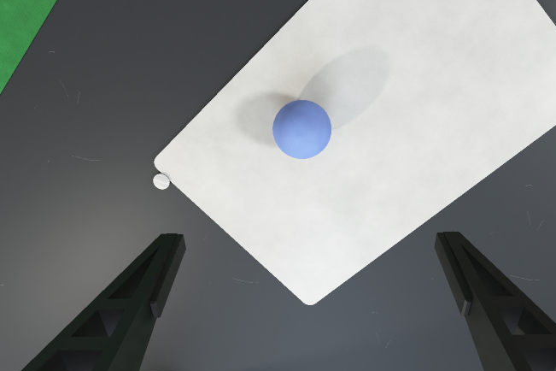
What forward distance along the gripper's pointing direction separates the fingertips from the ball?
Answer:
236 millimetres.
Determine if the end effector, advanced 400 millimetres along its pointing direction, would still be short of the coin. (Y/N)
Answer:
N.
Determine the left-right offset of the ball from the fingertips.
Answer:
Left: 6 millimetres.
how much sideways and how much vertical for the gripper to target the spot at pixel column 290, row 10
Answer:
Left: 17 millimetres, then up: 13 millimetres.
Distance from the end of the fingers to the spot at pixel column 424, row 310, please.
Answer:
423 millimetres.
